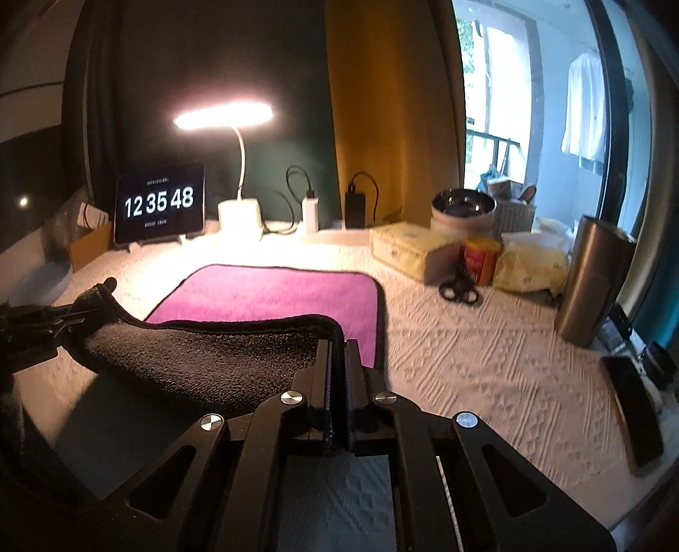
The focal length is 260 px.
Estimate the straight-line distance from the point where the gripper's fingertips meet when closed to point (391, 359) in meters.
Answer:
0.129

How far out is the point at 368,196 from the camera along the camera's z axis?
505 millimetres

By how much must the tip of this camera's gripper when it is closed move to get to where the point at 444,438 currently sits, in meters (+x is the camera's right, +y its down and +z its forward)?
(0.029, 0.009, -0.070)

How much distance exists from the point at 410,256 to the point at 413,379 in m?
0.193

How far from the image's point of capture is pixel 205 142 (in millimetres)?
488

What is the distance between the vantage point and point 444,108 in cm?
38.3

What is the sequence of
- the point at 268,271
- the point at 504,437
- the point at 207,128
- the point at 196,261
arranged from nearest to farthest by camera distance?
the point at 504,437, the point at 268,271, the point at 196,261, the point at 207,128

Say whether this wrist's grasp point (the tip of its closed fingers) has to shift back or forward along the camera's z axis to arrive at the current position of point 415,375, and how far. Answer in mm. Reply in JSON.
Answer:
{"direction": "forward", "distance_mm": 91}

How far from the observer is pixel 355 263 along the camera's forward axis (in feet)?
1.380

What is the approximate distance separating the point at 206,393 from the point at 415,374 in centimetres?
17.7

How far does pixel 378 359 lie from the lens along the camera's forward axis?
0.772ft

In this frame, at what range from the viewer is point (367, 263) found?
42.0 cm

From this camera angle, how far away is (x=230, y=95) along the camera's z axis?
16.51 inches

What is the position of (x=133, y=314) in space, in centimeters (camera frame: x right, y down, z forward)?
(-28.4, 5.1, 28.2)

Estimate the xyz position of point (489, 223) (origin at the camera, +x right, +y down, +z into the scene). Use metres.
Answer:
(0.247, -0.088, 0.366)

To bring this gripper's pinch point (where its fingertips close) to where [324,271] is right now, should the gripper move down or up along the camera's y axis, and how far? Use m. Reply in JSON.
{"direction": "up", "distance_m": 0.045}

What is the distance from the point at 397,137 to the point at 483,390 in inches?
17.17

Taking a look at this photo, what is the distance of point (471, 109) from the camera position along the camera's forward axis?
169.8 cm

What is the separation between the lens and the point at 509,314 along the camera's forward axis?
0.287 m

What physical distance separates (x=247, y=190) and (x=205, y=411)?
1.655 ft

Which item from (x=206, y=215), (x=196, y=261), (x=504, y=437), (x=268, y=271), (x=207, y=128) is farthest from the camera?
(x=206, y=215)

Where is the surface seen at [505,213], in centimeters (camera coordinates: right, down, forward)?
(30.5, -11.5, 39.3)

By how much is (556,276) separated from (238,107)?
0.506 m

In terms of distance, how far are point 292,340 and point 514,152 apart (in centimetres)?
243.7

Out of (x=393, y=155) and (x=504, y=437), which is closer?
(x=504, y=437)

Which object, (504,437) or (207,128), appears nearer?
(504,437)

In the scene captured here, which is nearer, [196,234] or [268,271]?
[268,271]
